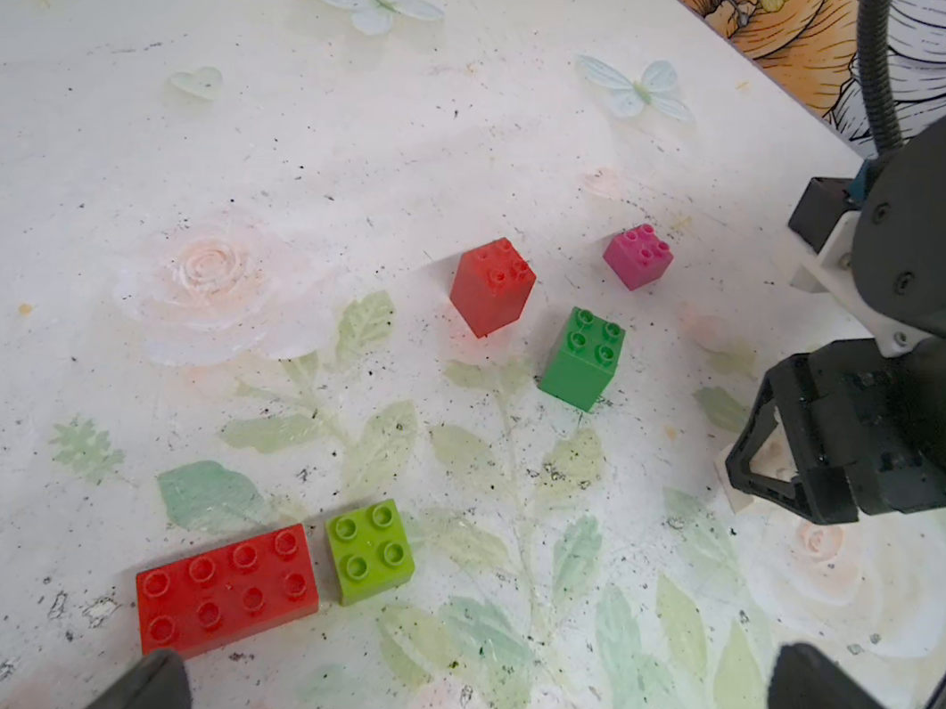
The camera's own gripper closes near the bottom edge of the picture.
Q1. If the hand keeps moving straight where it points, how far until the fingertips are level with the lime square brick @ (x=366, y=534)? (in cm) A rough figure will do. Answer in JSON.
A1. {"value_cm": 13}

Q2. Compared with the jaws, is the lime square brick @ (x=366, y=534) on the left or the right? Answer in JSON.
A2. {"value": "left"}

